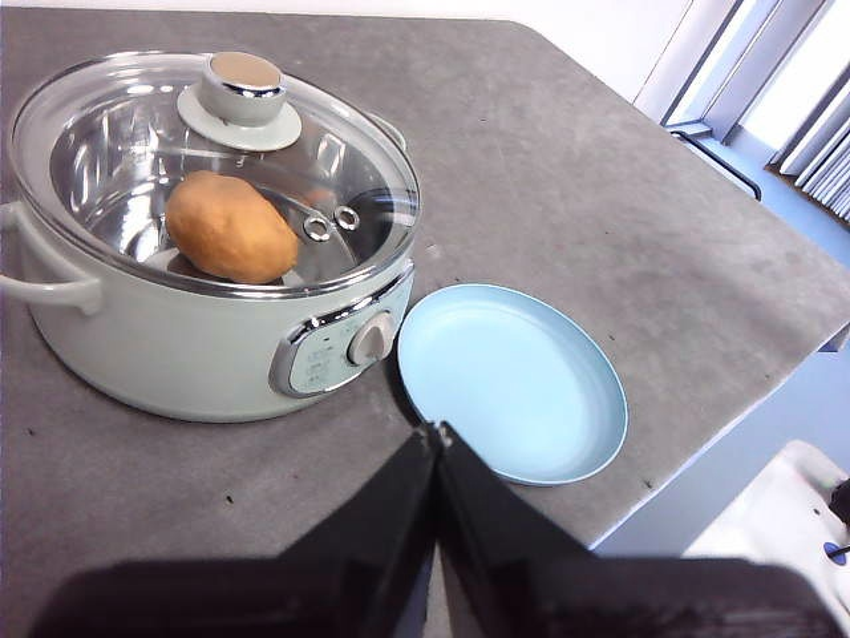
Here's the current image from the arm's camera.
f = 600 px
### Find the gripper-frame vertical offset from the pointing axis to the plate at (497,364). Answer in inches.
Move 5.7 inches down.

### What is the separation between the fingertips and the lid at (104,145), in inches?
About 14.1 inches from the lid at (104,145).

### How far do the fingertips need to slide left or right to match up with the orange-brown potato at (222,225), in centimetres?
It's 13.5 centimetres to the left.

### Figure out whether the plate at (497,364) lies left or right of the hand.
It's right for the plate at (497,364).

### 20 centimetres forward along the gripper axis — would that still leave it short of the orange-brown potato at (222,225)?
Yes

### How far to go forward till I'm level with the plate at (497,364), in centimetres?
Close to 35.2 centimetres.

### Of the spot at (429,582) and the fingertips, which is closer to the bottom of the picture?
The spot at (429,582) is closer to the bottom edge than the fingertips.

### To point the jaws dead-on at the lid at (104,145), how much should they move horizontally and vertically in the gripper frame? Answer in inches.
The gripper should go 8.3 inches to the left and 1.6 inches up.

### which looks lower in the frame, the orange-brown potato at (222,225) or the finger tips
The finger tips are lower in the frame.

